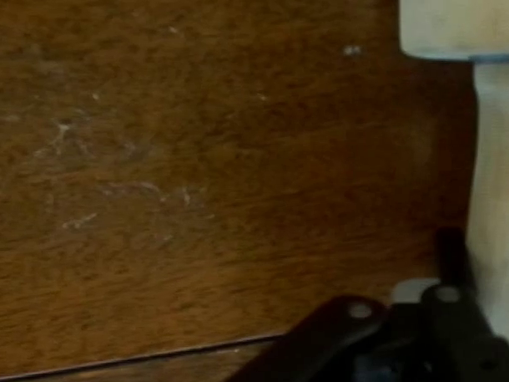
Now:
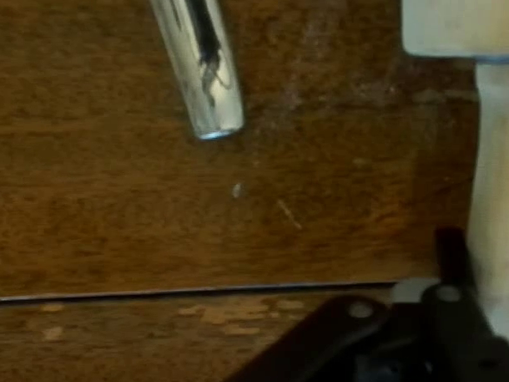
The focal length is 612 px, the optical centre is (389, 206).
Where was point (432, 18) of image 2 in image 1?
moved
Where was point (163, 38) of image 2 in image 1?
out of view
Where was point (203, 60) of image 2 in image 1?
out of view
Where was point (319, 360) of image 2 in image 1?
on the gripper
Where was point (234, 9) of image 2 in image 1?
out of view
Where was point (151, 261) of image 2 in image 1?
out of view
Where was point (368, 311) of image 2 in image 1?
on the gripper
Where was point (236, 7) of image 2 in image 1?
out of view
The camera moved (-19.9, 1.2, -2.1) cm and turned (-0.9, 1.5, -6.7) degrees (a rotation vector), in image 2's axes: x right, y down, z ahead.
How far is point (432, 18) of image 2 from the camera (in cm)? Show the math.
Same point in image 1: it moved, so can't triangulate
Depth ≈ 13.6 cm
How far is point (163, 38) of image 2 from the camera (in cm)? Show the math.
Same point in image 1: out of view, so can't triangulate
Depth ≈ 16.1 cm
